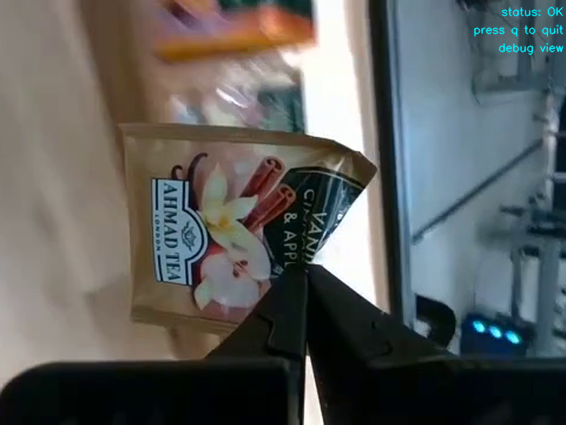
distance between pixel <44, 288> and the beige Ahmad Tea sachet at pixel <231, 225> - 11.9 cm.
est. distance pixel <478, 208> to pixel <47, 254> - 300.7 cm.
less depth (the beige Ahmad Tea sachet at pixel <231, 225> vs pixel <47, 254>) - The beige Ahmad Tea sachet at pixel <231, 225>.
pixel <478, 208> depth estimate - 278.1 cm.
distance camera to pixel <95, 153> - 18.3 cm.
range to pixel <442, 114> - 220.2 cm.
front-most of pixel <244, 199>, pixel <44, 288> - Pixel <244, 199>.
